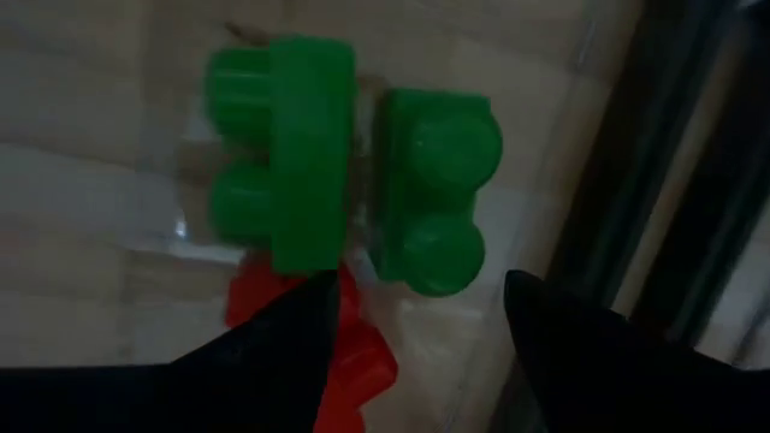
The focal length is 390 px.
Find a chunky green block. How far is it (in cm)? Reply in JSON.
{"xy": [439, 140], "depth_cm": 10.0}
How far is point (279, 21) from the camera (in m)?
0.124
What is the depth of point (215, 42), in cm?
12.2
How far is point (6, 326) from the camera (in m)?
0.134
